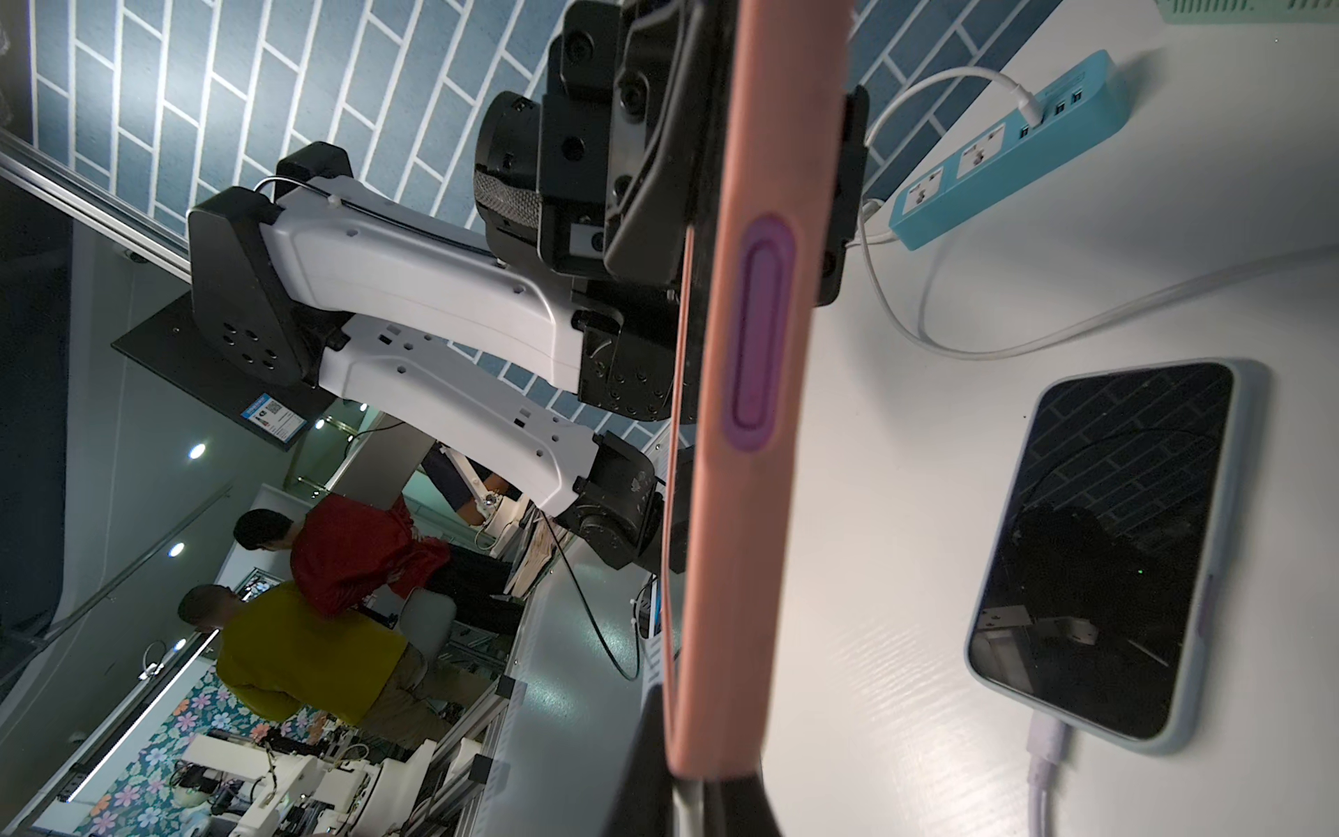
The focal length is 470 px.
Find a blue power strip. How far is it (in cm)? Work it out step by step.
Position in the image: (1015, 152)
Edges: (990, 128), (1029, 183)
Span in the image = √((1029 - 990)² + (183 - 128)²) = 67 px
True span ≈ 5.1 cm
Depth = focal length × true span / span in the image = 470 × 5.1 / 67 = 35.8 cm
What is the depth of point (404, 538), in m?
2.093
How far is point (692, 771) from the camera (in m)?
0.057
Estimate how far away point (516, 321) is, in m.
0.286
